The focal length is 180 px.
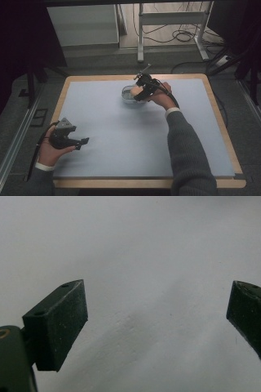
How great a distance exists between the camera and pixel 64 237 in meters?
0.184

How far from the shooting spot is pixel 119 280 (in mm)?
161

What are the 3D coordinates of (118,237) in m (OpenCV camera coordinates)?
(-0.012, -0.058, 0.182)

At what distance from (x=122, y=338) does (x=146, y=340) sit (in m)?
0.019

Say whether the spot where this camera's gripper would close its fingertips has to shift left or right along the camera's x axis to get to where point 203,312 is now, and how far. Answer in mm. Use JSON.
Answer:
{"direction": "right", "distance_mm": 48}

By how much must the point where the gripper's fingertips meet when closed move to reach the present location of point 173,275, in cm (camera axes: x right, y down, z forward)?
(2.6, -1.2, 5.5)

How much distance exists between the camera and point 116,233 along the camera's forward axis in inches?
7.27

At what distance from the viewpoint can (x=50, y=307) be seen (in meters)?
0.072

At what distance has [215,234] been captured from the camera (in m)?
0.181

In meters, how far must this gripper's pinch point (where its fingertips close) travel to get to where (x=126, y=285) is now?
0.055

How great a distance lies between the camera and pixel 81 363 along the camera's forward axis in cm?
13.3

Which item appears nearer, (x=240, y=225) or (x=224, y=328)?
(x=224, y=328)

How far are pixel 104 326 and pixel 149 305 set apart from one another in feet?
0.133

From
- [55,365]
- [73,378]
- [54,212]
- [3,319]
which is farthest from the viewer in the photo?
[54,212]

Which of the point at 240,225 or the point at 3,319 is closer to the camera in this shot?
the point at 3,319

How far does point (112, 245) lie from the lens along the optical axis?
0.584ft

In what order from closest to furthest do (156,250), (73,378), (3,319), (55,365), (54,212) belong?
(55,365), (73,378), (3,319), (156,250), (54,212)

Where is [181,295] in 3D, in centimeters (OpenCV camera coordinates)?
(4.5, 0.1, 15.3)

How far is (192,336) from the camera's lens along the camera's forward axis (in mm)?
138

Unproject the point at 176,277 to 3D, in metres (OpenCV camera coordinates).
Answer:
(0.043, -0.015, 0.160)

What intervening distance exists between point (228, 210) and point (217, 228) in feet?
0.118

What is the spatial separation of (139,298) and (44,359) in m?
0.094

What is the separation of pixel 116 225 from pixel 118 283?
2.73 inches

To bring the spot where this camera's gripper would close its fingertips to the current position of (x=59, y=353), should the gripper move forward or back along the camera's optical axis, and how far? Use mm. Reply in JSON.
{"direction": "back", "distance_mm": 32}

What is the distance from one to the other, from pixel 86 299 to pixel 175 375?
0.094m

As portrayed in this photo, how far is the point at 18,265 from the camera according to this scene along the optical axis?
171 mm

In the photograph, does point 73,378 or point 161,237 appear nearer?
point 73,378
